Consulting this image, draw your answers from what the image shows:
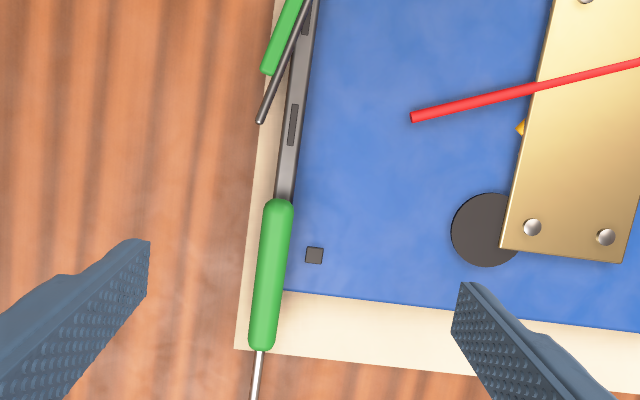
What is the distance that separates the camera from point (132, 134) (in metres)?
0.45

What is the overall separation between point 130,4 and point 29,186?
0.624 feet

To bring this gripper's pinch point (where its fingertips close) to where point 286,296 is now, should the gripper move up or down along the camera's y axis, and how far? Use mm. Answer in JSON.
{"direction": "down", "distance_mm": 58}

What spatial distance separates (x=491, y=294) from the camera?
19.4 cm

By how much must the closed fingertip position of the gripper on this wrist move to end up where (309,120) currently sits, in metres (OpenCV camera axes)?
(-0.003, -0.106, 0.222)

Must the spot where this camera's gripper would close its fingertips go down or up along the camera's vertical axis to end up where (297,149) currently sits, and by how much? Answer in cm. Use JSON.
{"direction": "up", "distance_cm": 7.9}

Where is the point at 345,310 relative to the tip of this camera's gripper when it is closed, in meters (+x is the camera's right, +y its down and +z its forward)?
(0.032, 0.073, 0.282)

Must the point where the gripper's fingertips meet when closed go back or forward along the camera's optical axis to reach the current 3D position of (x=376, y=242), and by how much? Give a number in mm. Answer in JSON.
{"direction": "forward", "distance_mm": 246}

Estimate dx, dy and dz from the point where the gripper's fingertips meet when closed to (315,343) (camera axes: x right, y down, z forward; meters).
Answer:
(0.002, 0.107, 0.288)

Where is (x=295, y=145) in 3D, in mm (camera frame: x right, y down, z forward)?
(-21, -46, 413)

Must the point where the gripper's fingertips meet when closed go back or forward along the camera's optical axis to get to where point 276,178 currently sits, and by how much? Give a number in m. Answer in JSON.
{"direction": "forward", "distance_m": 0.215}

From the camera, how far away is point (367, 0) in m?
0.41

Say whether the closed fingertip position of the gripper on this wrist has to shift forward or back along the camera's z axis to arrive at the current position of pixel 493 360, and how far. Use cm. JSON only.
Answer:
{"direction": "back", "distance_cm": 3.8}

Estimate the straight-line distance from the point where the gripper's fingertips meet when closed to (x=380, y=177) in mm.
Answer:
248

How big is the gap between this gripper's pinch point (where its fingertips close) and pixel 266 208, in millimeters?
204

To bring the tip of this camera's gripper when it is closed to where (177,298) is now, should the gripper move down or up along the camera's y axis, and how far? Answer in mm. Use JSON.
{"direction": "down", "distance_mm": 60}

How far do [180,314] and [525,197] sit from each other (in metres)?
0.34

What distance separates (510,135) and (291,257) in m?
0.23

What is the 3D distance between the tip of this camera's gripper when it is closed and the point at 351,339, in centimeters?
30.9

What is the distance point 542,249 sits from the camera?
1.473 feet
